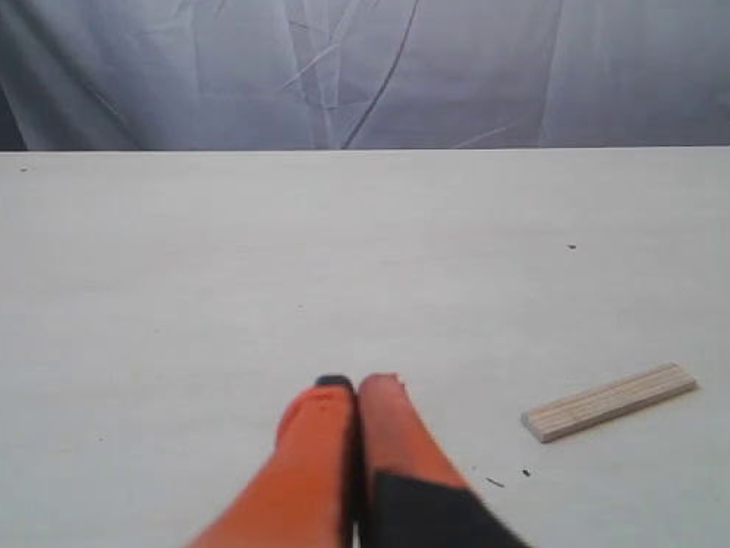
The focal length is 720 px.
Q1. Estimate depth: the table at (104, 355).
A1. 42.2 centimetres or so.

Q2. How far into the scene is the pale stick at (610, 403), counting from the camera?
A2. Its depth is about 40.6 centimetres.

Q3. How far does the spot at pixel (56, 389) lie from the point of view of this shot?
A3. It's about 39.6 centimetres away.

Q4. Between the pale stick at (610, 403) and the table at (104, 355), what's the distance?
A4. Close to 28.7 centimetres.

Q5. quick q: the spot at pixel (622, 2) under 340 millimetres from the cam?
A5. no

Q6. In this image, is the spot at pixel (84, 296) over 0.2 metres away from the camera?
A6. yes

